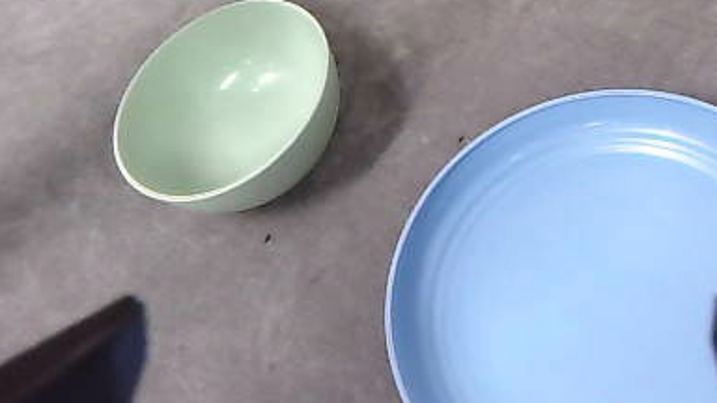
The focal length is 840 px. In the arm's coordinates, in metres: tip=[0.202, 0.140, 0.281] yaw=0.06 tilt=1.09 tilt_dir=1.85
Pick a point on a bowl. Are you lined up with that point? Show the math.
Bowl: pixel (230, 101)
Spot straight below the gripper: below the picture
Offset right in the picture ≈ -0.232 m
Offset up in the picture ≈ 0.293 m
Picture right, in the arm's axes = (cos(yaw), sin(yaw)) = (cos(0.06), sin(0.06)) = (0.998, 0.060)
Picture up, in the arm's axes = (-sin(yaw), cos(yaw)) = (-0.060, 0.998)
Move = offset right × picture right + offset up × picture up = -0.232 × (0.998, 0.060) + 0.293 × (-0.060, 0.998) = (-0.249, 0.278) m
Goal = tip + move = (0.202, 0.140) + (-0.249, 0.278) = (-0.047, 0.418) m
Distance to move = √((-0.249)² + 0.278²) = 0.373 m
Lined up (within 0.02 m)? 0.373 ≥ 0.02, so no
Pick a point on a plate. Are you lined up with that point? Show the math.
Plate: pixel (622, 308)
Spot straight below the gripper: below the picture
Offset right in the picture ≈ -0.007 m
Offset up in the picture ≈ 0.117 m
Picture right, in the arm's axes = (cos(yaw), sin(yaw)) = (cos(0.06), sin(0.06)) = (0.998, 0.060)
Picture up, in the arm's axes = (-sin(yaw), cos(yaw)) = (-0.060, 0.998)
Move = offset right × picture right + offset up × picture up = -0.007 × (0.998, 0.060) + 0.117 × (-0.060, 0.998) = (-0.014, 0.116) m
Goal = tip + move = (0.202, 0.140) + (-0.014, 0.116) = (0.188, 0.256) m
Distance to move = √((-0.014)² + 0.116²) = 0.117 m
Lined up (within 0.02 m)? 0.117 ≥ 0.02, so no
